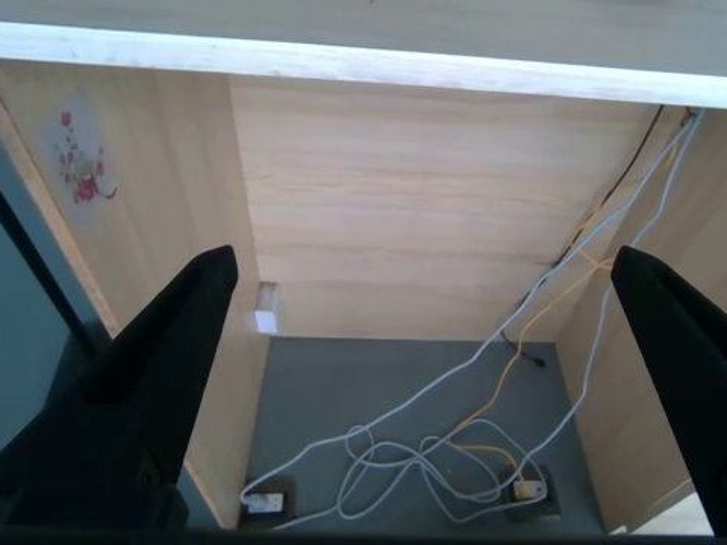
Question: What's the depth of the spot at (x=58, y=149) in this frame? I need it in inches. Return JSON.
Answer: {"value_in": 13}

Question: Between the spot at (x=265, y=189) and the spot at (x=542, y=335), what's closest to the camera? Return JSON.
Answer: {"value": "spot at (x=265, y=189)"}

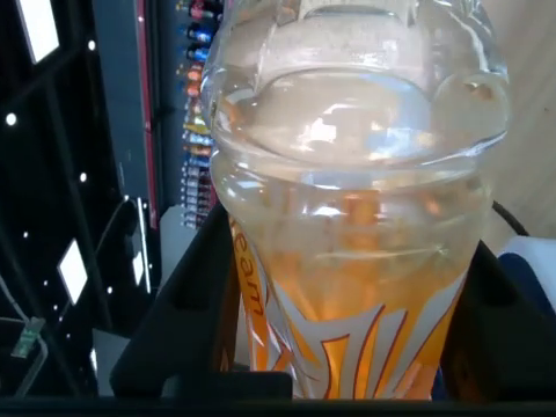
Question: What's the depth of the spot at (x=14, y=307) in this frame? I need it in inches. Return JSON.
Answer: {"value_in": 134}

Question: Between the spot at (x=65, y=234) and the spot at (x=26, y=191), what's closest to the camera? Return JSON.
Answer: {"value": "spot at (x=26, y=191)"}

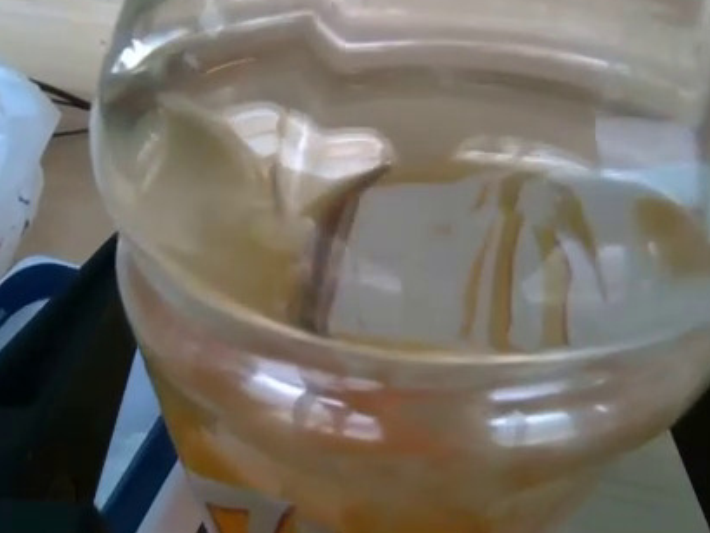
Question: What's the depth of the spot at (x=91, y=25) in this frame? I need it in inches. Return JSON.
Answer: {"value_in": 18}

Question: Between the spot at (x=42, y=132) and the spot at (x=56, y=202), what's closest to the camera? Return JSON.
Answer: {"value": "spot at (x=42, y=132)"}

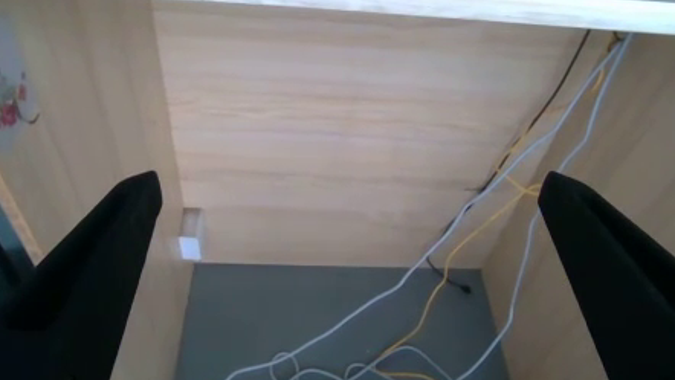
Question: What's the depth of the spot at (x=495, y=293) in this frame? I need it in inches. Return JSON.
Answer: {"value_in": 50}

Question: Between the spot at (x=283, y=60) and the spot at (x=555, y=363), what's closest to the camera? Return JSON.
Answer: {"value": "spot at (x=283, y=60)"}

